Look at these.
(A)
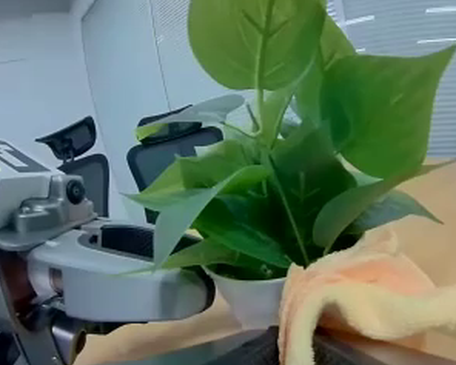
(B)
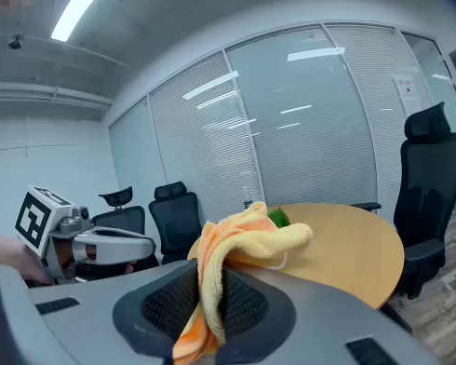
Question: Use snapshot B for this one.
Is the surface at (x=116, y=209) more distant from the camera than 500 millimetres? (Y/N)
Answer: Y.

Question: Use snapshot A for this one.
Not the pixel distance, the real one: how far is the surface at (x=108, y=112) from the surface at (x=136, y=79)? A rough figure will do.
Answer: 521 millimetres.

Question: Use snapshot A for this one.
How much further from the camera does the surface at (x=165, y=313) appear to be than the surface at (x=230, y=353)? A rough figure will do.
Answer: 27 millimetres.

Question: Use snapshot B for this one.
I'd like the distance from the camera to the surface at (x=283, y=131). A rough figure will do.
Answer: 1170 millimetres.

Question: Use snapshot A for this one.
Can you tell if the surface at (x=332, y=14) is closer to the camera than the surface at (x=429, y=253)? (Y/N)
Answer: N.

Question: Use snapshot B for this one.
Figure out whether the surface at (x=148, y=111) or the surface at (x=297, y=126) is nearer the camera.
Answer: The surface at (x=297, y=126).

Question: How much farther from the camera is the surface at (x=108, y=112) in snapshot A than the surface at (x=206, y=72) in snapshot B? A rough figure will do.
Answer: 672 millimetres.

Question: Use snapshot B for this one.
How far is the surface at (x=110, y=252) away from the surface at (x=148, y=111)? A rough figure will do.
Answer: 1954 millimetres.

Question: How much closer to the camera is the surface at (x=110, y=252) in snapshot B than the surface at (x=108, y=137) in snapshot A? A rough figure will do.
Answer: 1936 millimetres.

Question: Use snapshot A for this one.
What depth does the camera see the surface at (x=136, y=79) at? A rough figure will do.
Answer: 1596 millimetres.

